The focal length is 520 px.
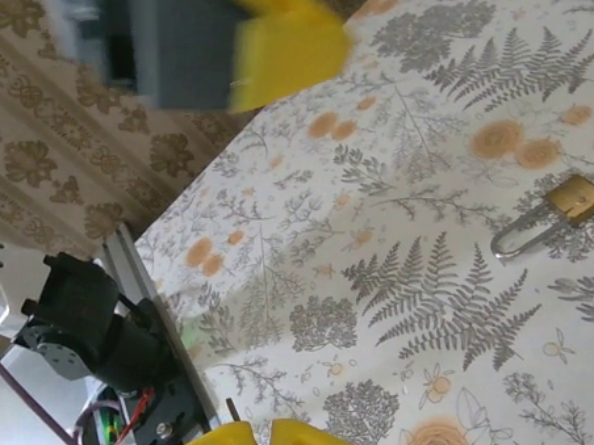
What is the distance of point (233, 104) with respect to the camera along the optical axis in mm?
165

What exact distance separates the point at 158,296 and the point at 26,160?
28.0cm

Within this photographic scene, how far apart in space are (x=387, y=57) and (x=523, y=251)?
331 millimetres

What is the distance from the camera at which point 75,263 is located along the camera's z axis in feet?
1.40

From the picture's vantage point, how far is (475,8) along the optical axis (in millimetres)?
561

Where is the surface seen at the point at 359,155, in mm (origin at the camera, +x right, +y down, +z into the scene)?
(61, -66, 522)

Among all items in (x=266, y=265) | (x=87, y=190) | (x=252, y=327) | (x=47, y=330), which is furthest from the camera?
(x=87, y=190)

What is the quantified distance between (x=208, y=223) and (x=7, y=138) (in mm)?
298

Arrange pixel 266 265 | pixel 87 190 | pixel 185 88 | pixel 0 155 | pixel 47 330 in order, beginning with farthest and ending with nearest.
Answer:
pixel 87 190
pixel 0 155
pixel 266 265
pixel 47 330
pixel 185 88

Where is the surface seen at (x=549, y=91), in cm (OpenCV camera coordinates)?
(20.0, -10.4, 42.9)

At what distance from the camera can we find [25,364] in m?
0.68

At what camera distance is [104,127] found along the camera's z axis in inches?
27.67

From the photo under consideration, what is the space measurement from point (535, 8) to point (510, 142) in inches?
6.59

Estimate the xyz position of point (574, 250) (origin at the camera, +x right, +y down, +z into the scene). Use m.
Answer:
(0.174, 0.018, 0.334)

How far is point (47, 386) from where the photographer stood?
0.61 m

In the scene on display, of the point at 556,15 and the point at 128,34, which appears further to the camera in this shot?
the point at 556,15

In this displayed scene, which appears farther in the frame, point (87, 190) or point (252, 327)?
point (87, 190)

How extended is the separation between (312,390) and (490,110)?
0.28 metres

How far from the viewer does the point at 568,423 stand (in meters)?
0.28

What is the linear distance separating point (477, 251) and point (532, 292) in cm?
5.3

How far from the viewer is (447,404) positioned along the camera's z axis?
12.49 inches

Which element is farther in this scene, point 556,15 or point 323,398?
point 556,15

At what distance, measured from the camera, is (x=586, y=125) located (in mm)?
389
